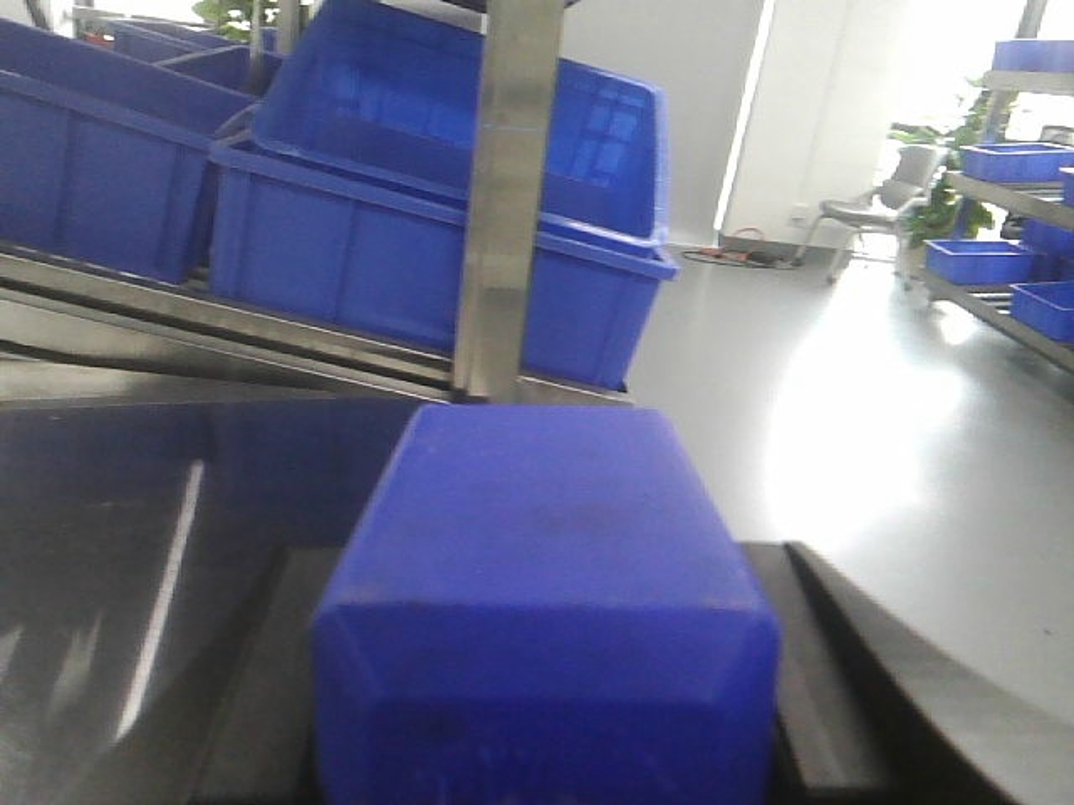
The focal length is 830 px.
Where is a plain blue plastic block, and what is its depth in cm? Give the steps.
Location: (546, 628)
Edge pixels: (321, 605), (767, 605)
Size in the image = 767 - 321 = 446 px
True size ≈ 3.9 cm
Distance = focal length · true size / size in the image = 830 · 3.9 / 446 = 7.3 cm
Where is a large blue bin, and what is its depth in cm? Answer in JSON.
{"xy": [323, 244], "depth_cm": 83.4}
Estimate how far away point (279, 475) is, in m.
0.642
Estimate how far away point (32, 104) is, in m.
0.813
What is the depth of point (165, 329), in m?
0.805
